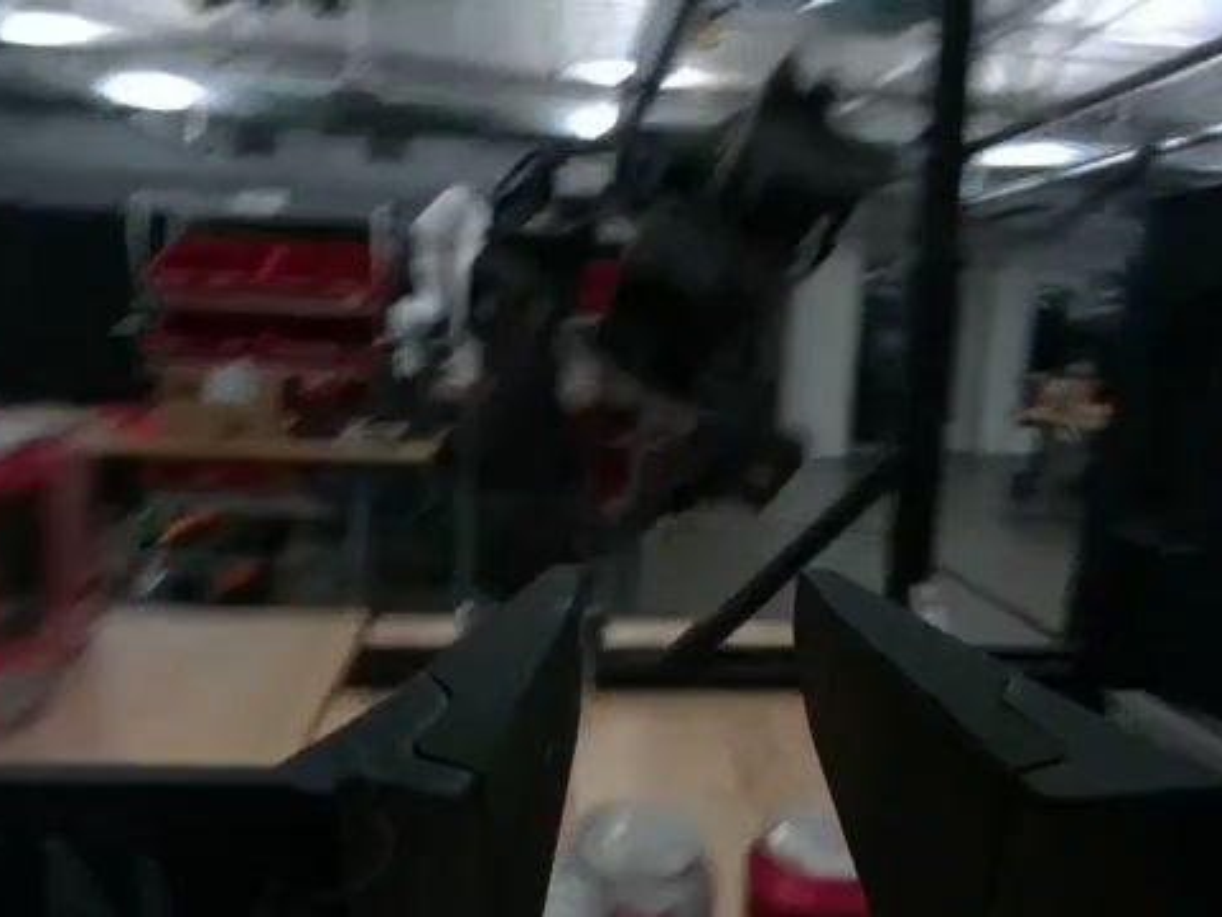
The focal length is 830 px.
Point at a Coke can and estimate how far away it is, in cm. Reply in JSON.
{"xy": [642, 857], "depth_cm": 33.6}
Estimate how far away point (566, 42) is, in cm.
360.5
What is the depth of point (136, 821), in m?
0.035
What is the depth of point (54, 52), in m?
3.709
